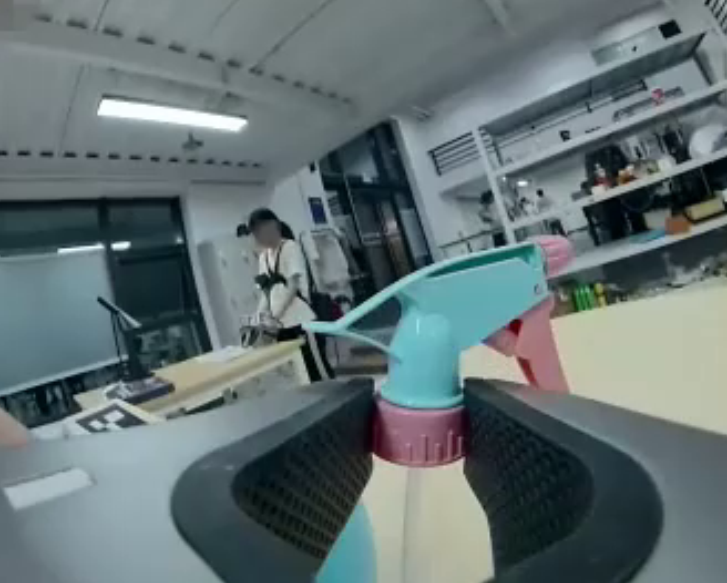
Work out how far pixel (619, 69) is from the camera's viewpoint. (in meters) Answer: 1.56 m
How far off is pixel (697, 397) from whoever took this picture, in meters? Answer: 0.28 m
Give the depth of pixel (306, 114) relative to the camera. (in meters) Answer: 3.38 m
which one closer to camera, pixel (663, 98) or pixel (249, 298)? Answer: pixel (663, 98)
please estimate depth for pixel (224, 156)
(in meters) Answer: 3.95 m
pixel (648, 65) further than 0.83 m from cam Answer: yes
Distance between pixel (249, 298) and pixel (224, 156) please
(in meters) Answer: 1.82 m
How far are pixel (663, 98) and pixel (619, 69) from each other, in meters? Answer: 0.38 m
